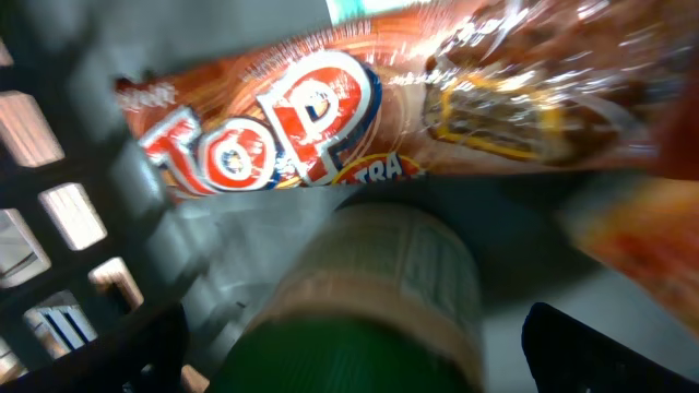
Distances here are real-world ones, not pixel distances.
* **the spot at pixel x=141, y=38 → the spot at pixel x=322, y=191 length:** 8.5 cm
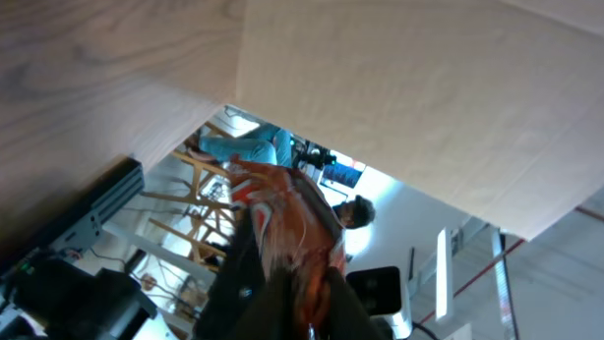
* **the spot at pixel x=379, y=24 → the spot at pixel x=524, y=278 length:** 393.9 cm
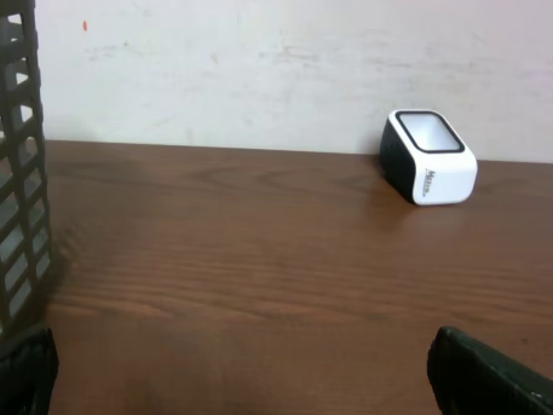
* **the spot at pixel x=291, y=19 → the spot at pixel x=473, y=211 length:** 34.8 cm
